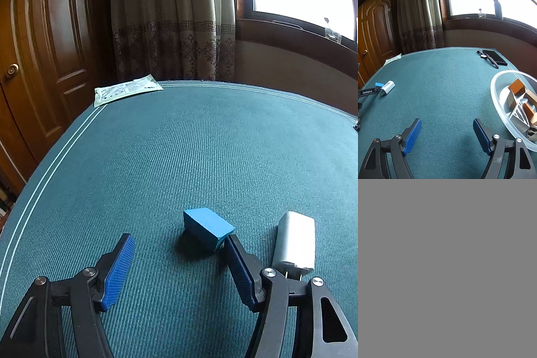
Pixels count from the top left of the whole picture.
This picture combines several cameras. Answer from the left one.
How far is the blue block at (209, 230) located from the surface at (217, 264)? No need to be exact.
3 centimeters
Estimate the real-world distance between the surface at (164, 144) and the surface at (191, 337). No need to be exact.
19 centimeters
Tell me if the blue block at (209, 230) is farther away than the surface at (164, 144). True or false?
false
